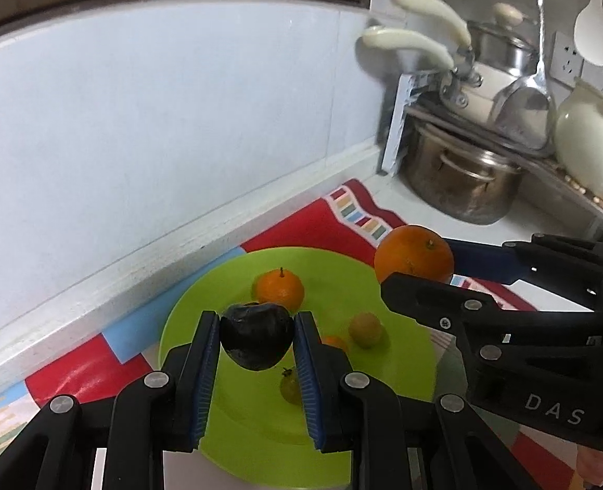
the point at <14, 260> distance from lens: 149 mm.
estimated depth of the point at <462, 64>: 346 mm.
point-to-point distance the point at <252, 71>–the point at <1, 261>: 242 mm.
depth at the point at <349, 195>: 401 mm.
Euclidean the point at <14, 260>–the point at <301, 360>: 198 mm.
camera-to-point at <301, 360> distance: 101 mm.
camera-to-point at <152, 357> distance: 227 mm.
